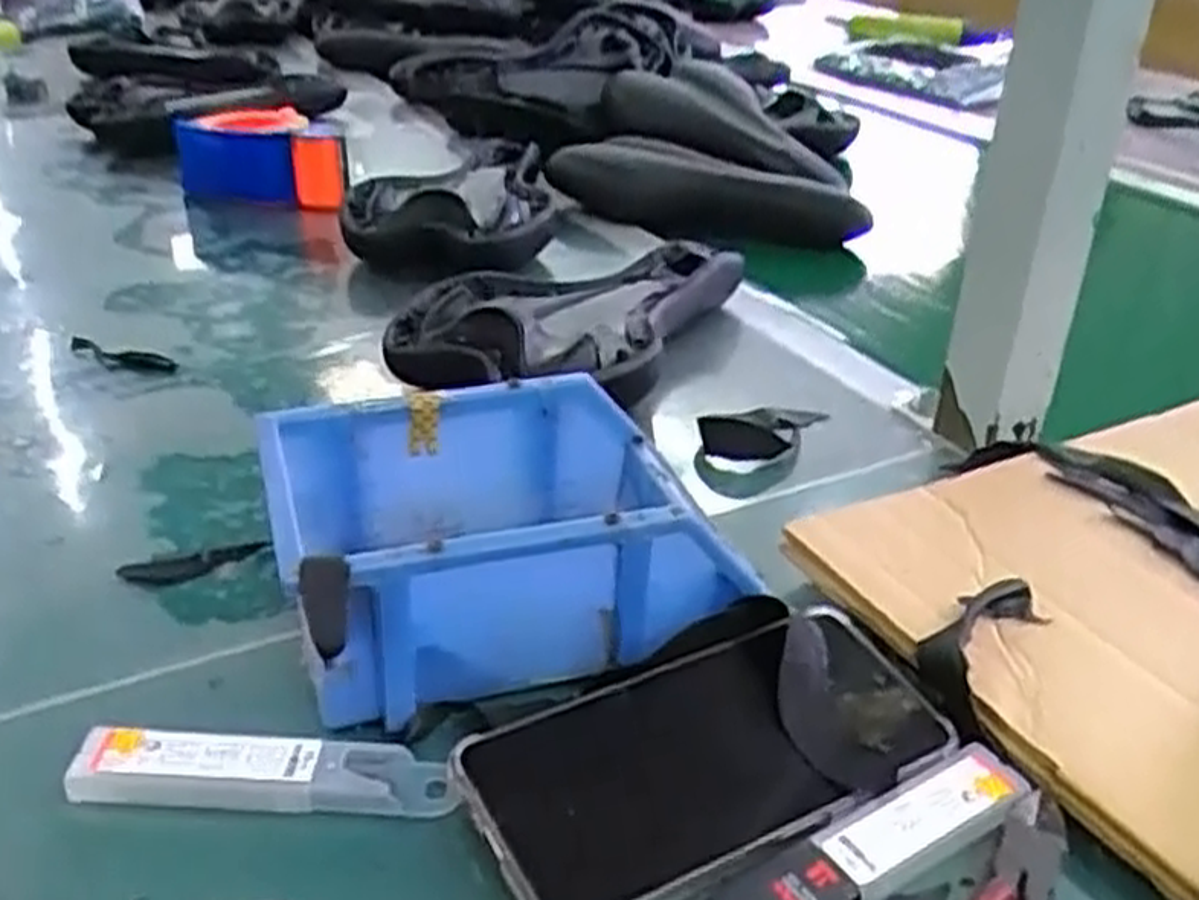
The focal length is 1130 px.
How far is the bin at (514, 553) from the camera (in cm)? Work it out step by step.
Endpoints: (318, 712), (767, 587)
True size: about 18.3 cm
Size in pixels = sqrt((767 - 318)^2 + (712 - 587)^2) = 466 px
Depth = focal length * true size / size in pixels = 1130 * 18.3 / 466 = 44.4 cm
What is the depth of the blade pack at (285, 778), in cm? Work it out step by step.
Endpoints: (68, 766), (456, 787)
True size: about 13.0 cm
Size in pixels = sqrt((456 - 68)^2 + (787 - 766)^2) = 389 px
Depth = focal length * true size / size in pixels = 1130 * 13.0 / 389 = 37.8 cm
